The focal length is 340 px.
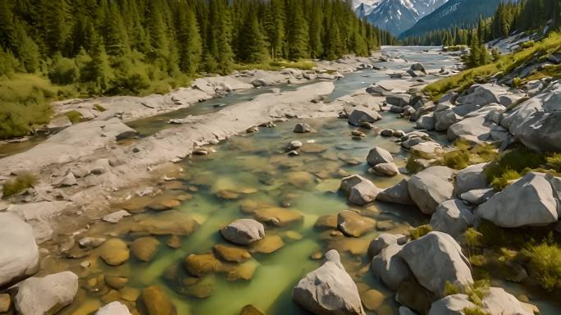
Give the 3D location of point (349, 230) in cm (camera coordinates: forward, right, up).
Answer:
(1016, 207, -220)

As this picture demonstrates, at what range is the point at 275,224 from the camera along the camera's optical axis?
10.9 meters

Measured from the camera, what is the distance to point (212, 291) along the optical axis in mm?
8070

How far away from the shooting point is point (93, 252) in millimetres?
9734

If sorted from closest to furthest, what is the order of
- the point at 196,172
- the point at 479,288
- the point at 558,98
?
the point at 479,288, the point at 558,98, the point at 196,172

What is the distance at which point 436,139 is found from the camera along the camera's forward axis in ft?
61.9

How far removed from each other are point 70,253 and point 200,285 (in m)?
4.28

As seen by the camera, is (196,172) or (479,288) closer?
(479,288)

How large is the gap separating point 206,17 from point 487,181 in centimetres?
6478

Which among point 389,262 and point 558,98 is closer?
point 389,262

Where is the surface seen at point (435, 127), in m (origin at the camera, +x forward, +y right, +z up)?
(20.77, 9.46, 1.83)

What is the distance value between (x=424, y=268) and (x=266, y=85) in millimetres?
41720

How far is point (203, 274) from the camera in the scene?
8656 millimetres

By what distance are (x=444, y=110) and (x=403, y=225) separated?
14316mm

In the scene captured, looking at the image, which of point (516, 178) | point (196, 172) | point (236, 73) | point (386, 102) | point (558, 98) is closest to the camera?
point (516, 178)

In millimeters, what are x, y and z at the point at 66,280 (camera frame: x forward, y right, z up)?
(7855, -4946, -2857)

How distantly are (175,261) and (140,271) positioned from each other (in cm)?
89

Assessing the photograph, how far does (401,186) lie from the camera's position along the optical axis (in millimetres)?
11664

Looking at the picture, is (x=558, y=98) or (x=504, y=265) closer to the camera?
(x=504, y=265)

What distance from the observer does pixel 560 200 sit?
7.26m

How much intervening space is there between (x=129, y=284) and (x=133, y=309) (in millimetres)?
1006

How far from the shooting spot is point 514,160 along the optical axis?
990 cm

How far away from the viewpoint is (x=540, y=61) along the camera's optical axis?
24.6 metres
